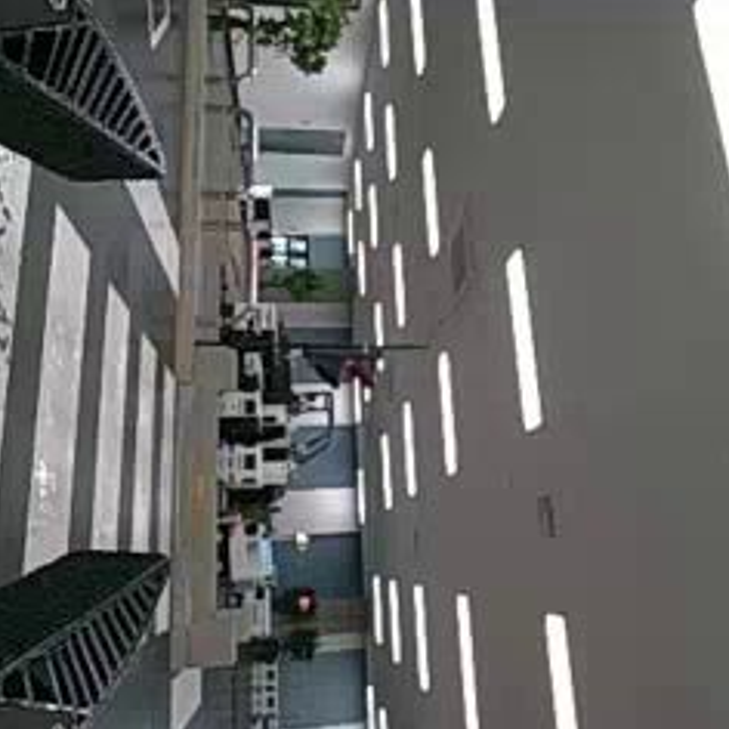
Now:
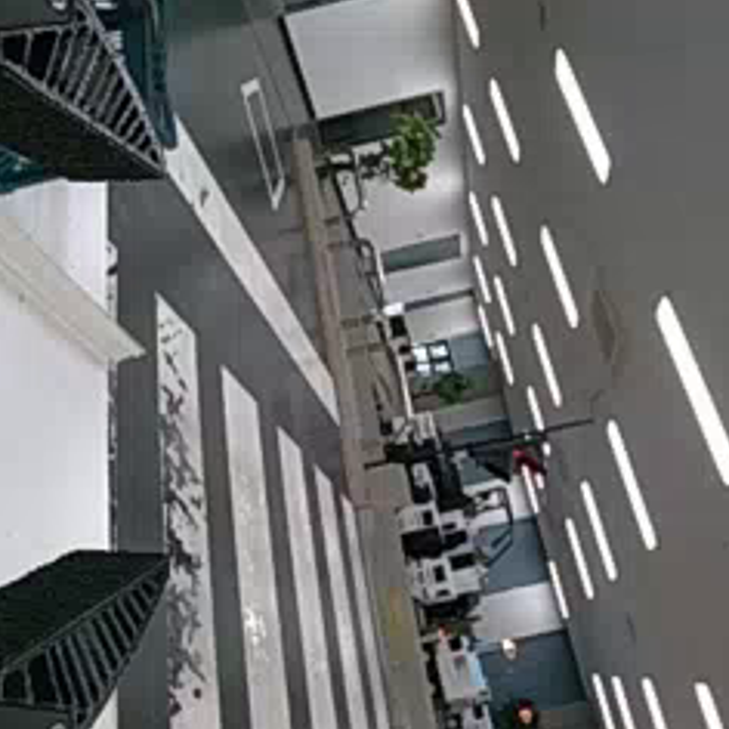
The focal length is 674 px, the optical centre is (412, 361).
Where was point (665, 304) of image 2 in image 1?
[517, 256]
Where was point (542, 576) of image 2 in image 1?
[349, 481]
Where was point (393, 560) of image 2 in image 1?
[206, 441]
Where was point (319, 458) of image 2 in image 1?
[149, 325]
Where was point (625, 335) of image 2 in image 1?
[475, 275]
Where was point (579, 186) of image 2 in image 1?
[470, 119]
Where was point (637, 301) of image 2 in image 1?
[494, 245]
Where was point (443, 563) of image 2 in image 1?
[255, 453]
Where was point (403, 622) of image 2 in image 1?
[203, 501]
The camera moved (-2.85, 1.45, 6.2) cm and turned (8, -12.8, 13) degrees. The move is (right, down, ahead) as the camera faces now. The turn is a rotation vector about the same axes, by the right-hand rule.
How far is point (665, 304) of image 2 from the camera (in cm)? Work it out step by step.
Same point in image 1: (517, 256)
Lens distortion: small
Without the rotation = (517, 256) rotated by (-8, 12.8, -13) degrees = (658, 308)
Disparity in x = 658 − 665 = -7 px, too small to triangulate
Estimated depth ≈ 450.7 cm
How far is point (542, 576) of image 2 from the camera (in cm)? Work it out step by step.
Same point in image 1: (349, 481)
Lens distortion: small
Without the rotation = (349, 481) rotated by (-8, 12.8, -13) degrees = (541, 577)
Disparity in x = 541 − 542 = -1 px, too small to triangulate
Estimated depth ≈ 1327.4 cm
